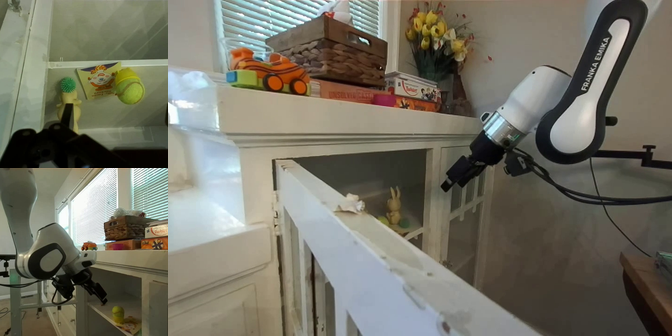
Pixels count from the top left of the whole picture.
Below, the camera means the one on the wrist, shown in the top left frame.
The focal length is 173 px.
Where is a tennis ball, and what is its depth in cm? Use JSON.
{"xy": [131, 92], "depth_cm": 36.8}
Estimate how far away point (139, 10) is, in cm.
60.0
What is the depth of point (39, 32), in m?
0.413
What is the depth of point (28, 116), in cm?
29.4
